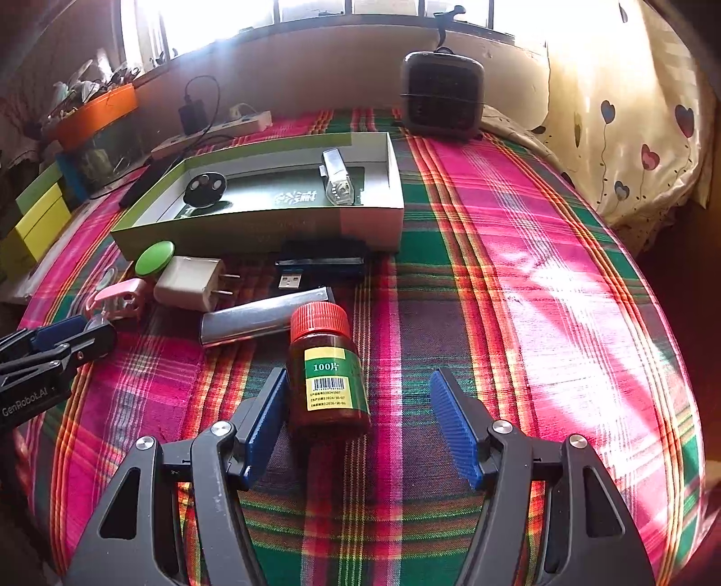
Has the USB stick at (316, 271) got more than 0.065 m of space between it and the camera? Yes.
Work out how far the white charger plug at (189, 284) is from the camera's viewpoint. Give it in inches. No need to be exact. 6 in or so.
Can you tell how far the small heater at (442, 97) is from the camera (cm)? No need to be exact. 28 cm or so.
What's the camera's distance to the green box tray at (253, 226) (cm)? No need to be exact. Its depth is about 16 cm.
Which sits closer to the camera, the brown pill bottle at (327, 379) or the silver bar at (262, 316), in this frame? The brown pill bottle is in front.
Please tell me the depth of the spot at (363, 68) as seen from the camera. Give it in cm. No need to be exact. It's about 39 cm away.
